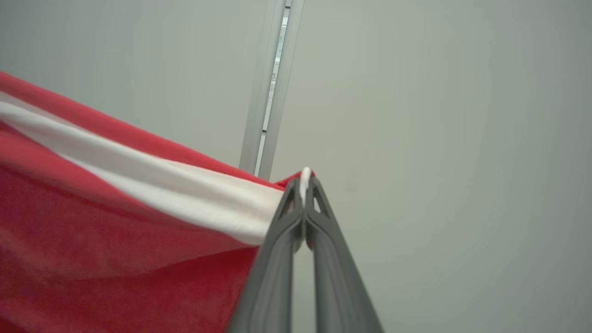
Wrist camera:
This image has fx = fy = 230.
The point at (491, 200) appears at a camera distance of 18.3 in.
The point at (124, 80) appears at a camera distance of 20.7 in.
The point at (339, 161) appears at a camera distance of 19.5 in.
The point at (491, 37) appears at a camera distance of 17.1 in.
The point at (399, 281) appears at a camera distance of 19.9 in.
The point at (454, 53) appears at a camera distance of 17.6 in.
